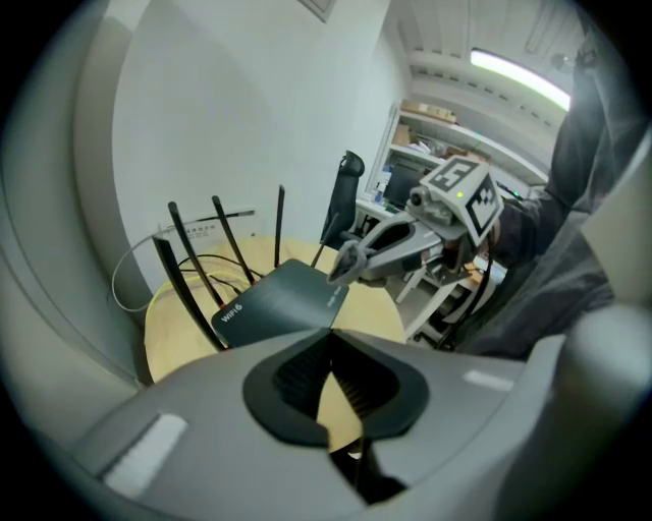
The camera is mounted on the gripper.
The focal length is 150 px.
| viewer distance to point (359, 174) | 115 centimeters |
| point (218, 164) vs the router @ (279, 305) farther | point (218, 164) |
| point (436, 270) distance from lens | 18 centimeters |
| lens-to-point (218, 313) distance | 22 centimeters |
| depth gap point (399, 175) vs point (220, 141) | 105 centimeters |
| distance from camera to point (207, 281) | 19 centimeters |
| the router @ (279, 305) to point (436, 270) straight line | 26 centimeters |
